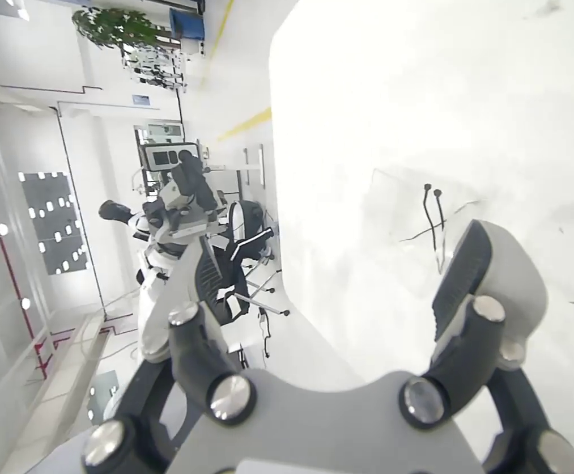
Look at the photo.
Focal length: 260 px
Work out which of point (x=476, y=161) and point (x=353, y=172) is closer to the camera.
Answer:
point (x=476, y=161)
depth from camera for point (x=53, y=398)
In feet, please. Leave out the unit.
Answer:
18.9
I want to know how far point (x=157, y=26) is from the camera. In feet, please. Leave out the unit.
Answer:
14.1
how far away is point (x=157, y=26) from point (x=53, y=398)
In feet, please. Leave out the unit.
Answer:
22.7
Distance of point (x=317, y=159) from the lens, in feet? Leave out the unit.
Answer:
1.4
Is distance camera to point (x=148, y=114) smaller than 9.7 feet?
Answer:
nope
